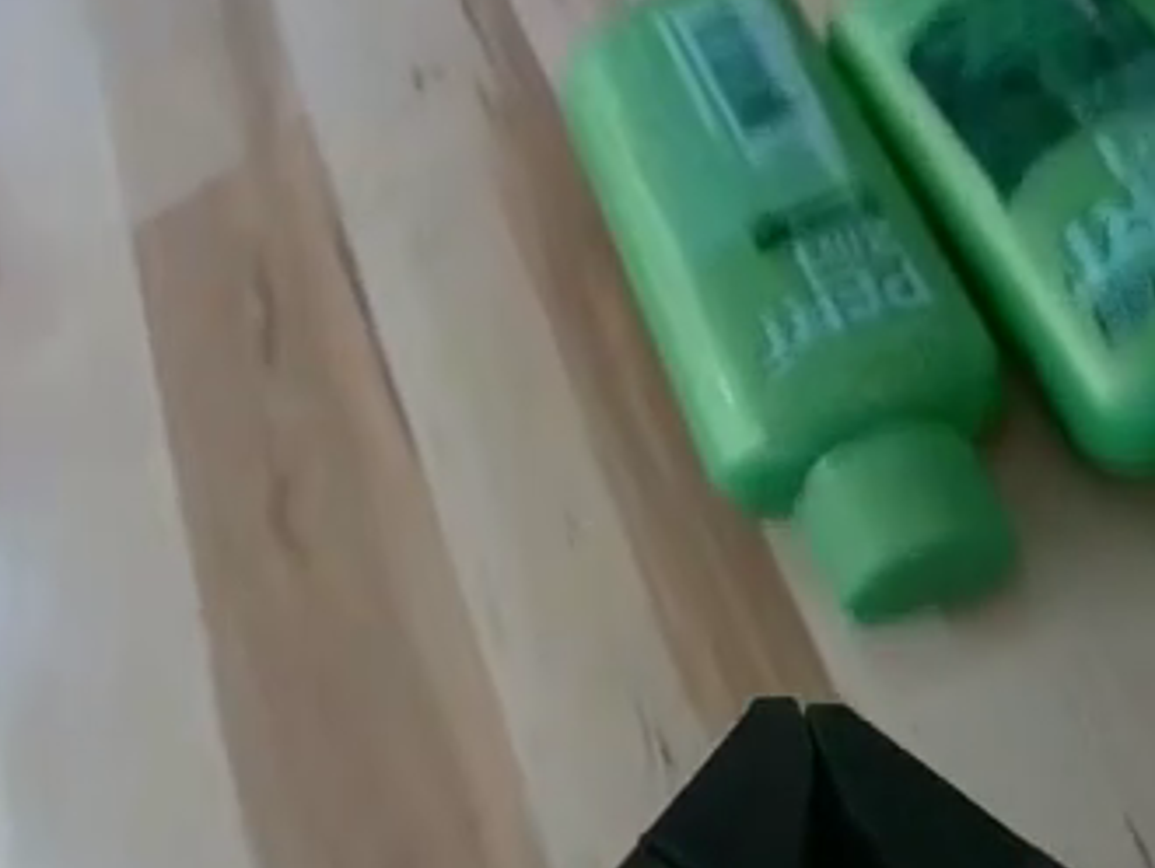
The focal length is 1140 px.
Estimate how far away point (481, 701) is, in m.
0.160
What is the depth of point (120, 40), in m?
0.245
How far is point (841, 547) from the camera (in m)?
0.129
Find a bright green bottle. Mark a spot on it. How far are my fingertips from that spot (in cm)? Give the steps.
Where the fingertips would meet: pixel (799, 776), depth: about 11.0 cm
Bright green bottle: pixel (820, 337), depth: about 13.2 cm
Forward = object depth - fingertip depth = 13.2 - 11.0 = 2.2 cm
Right of the fingertips: about 0.5 cm
Down from the fingertips: about -4.7 cm
Distance = sqrt(forward^2 + right^2 + down^2) = sqrt(2.2^2 + 0.5^2 + (-4.7)^2) = 5.2 cm
